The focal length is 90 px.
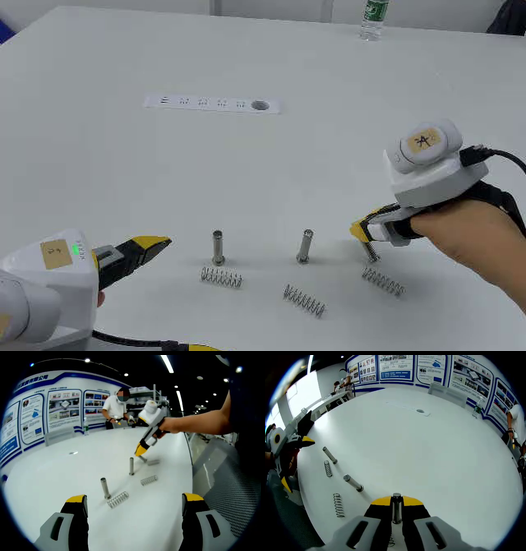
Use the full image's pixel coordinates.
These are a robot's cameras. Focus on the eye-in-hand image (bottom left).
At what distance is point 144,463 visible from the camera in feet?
1.123

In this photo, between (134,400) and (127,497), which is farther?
(134,400)

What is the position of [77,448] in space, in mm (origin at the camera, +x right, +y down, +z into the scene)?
(-366, -41, 495)

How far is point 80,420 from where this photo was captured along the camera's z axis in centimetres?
179.3

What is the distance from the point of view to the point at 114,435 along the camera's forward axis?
862mm

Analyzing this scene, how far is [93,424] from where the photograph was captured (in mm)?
2175

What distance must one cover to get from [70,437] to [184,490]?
117.5cm

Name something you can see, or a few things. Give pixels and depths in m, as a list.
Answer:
- person [116, 410]: 1.408 m

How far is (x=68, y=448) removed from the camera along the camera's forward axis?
0.501m

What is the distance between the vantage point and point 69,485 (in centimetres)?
20.2

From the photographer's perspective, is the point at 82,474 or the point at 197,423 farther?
the point at 82,474

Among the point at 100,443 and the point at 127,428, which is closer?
the point at 100,443

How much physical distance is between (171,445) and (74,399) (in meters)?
2.283

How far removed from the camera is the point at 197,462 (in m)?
0.300

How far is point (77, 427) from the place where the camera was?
1.789m

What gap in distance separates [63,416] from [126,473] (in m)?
2.124

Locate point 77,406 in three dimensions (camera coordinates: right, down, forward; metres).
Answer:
(-1.366, -1.213, 1.564)

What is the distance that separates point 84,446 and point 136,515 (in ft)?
1.828
